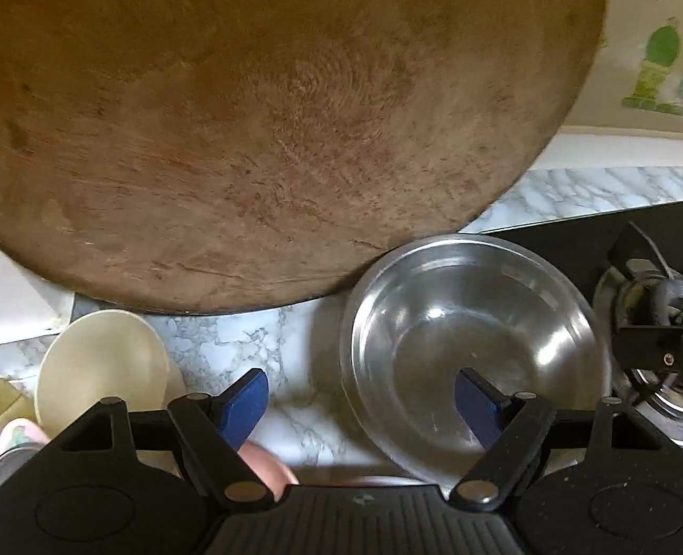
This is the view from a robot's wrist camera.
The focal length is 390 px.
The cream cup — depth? about 262 mm
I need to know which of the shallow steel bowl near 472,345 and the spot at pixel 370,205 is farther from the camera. the shallow steel bowl near 472,345
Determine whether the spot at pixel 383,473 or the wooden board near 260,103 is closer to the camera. the wooden board near 260,103
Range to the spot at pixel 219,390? about 279 mm
